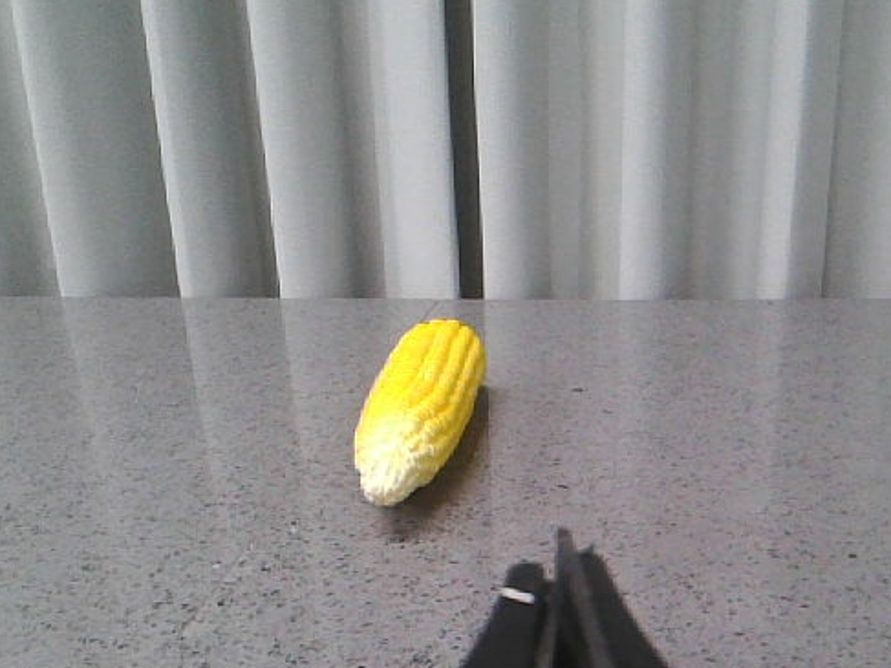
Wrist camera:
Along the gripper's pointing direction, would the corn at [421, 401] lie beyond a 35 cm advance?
No.
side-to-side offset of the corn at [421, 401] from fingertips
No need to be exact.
Left 6 cm.
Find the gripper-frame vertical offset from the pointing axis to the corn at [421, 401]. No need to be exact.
Down 8 cm.
